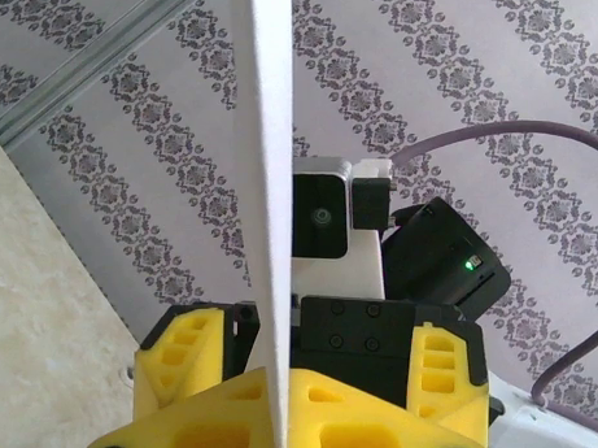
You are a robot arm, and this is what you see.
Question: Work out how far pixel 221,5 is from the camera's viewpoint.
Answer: The estimated depth of pixel 221,5 from the camera is 0.763 m.

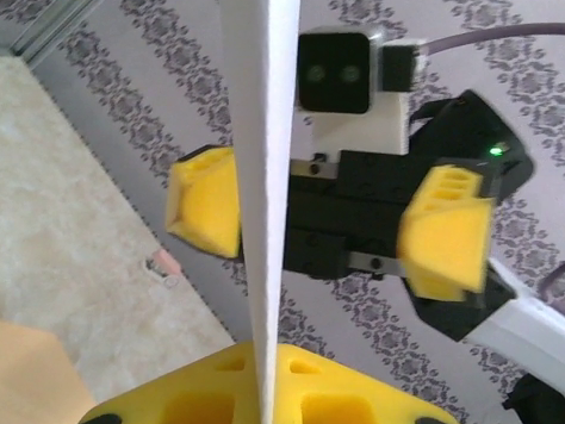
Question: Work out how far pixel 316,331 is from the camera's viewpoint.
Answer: The estimated depth of pixel 316,331 from the camera is 0.839 m.

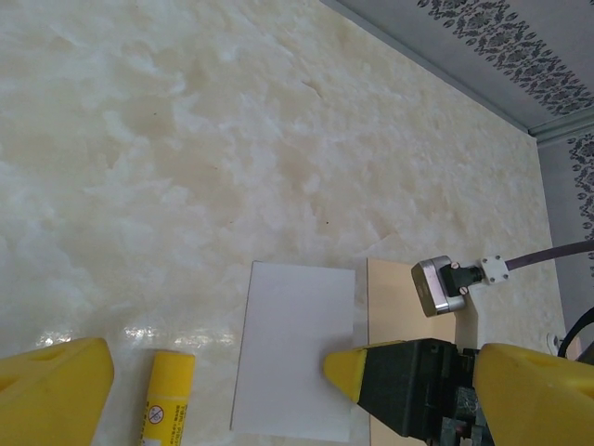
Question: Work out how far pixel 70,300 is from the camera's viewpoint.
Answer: The estimated depth of pixel 70,300 from the camera is 0.218 m.

